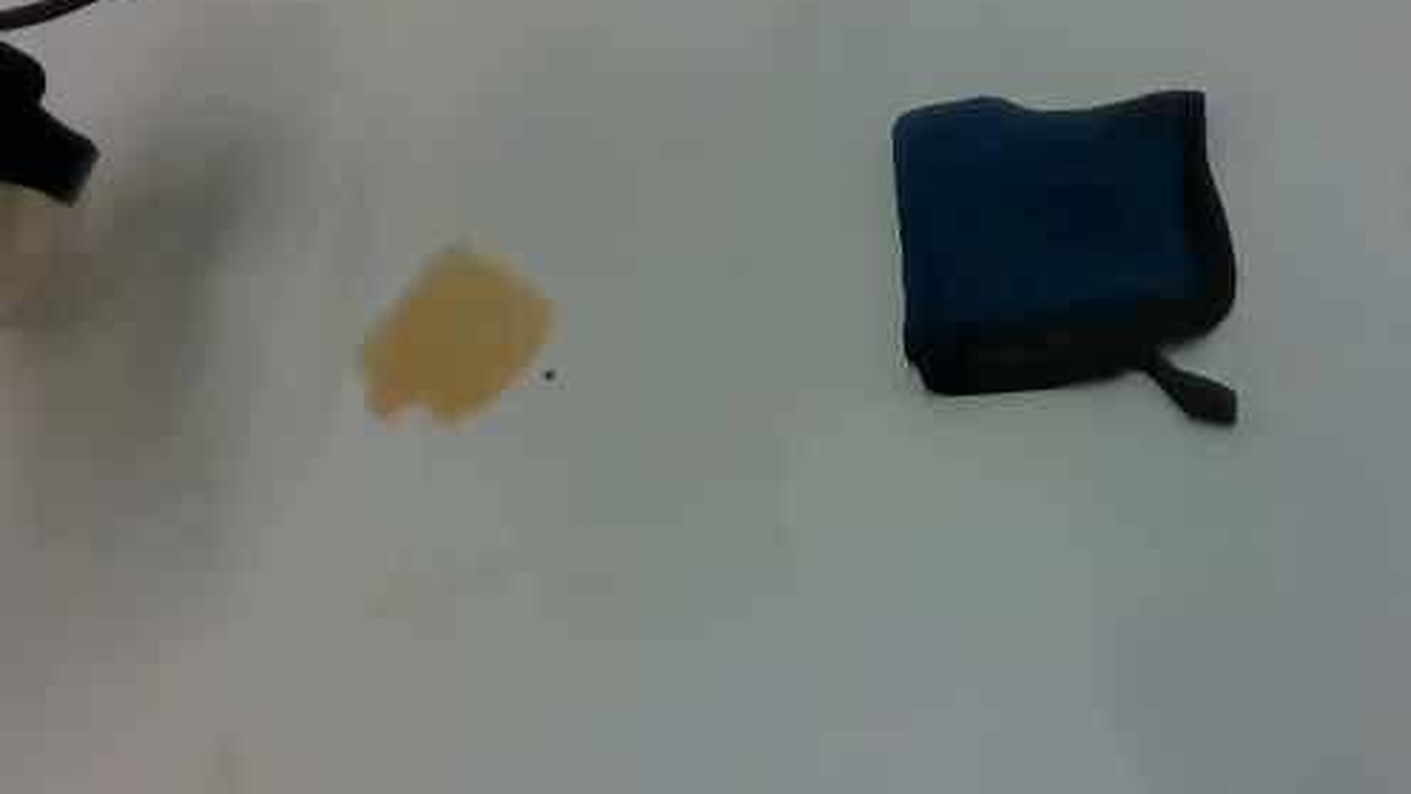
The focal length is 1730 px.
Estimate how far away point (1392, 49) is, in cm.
62.2
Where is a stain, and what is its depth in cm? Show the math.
Pixel: (470, 325)
Endpoints: (394, 414), (511, 275)
Span in the image = √((511 - 394)² + (414 - 275)²) = 182 px
Physical span ≈ 6.5 cm
Depth = focal length · physical span / span in the image = 1730 · 6.5 / 182 = 61.8 cm
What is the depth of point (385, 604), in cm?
55.0
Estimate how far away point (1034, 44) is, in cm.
64.4
